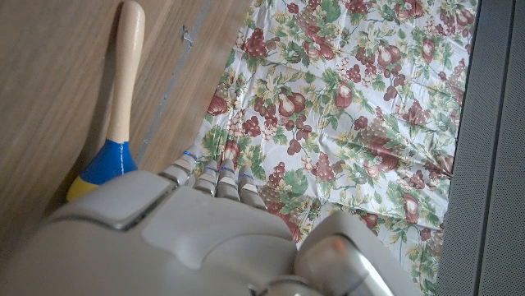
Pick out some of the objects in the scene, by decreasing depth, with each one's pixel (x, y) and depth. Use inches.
- floral fruit-print cloth: [353, 106], 23.0 in
- wooden maraca: [114, 159], 5.9 in

